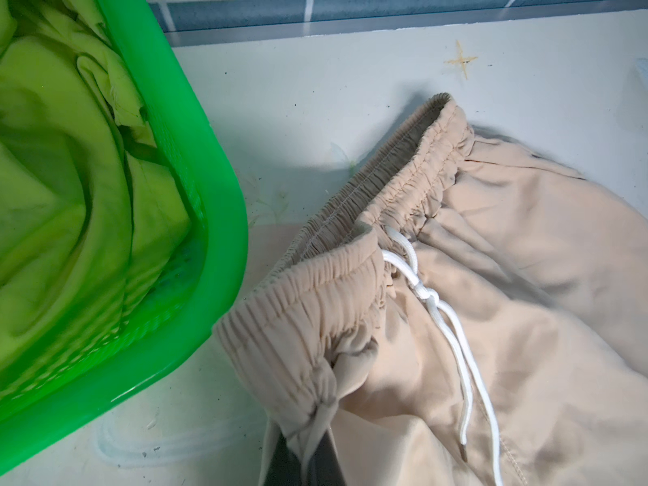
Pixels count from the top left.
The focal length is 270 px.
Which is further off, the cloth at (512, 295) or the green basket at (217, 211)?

The cloth

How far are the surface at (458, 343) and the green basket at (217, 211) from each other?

18.3 centimeters

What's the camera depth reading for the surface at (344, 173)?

24.1 centimeters

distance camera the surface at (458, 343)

20.0 centimeters

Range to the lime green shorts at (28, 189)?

13.6 centimeters

